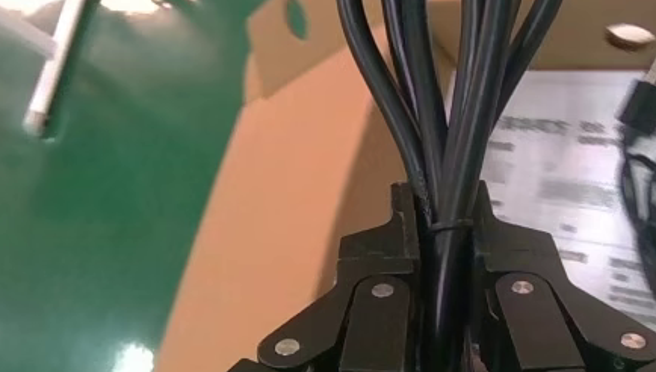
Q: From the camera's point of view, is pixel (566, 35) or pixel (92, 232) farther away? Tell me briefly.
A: Pixel (92, 232) sits farther back.
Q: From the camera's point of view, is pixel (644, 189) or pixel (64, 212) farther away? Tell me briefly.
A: Pixel (64, 212) sits farther back.
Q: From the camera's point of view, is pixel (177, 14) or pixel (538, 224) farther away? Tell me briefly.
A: Pixel (177, 14) sits farther back.
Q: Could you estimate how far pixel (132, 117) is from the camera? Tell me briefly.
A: That's 5.5 feet.
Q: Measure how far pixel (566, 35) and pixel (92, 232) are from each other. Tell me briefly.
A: It comes to 4.9 feet.
